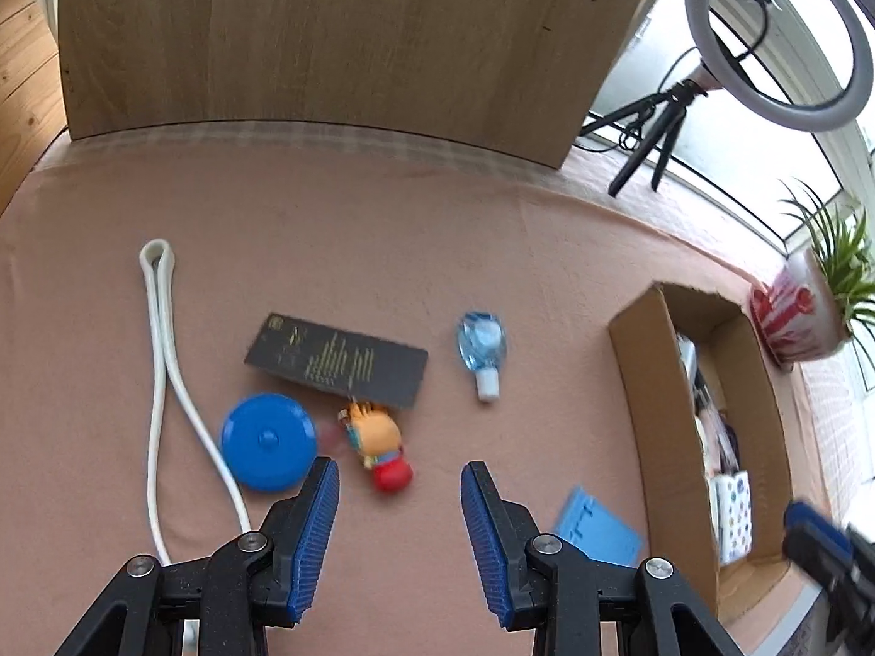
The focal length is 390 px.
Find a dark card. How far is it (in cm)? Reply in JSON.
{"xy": [350, 364], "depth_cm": 22.9}
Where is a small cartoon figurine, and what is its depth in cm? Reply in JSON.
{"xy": [374, 435], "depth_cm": 20.5}
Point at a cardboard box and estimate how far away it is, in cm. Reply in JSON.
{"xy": [644, 339], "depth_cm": 26.4}
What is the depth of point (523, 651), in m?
0.189
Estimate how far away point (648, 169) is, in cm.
49.7
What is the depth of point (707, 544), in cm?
18.0
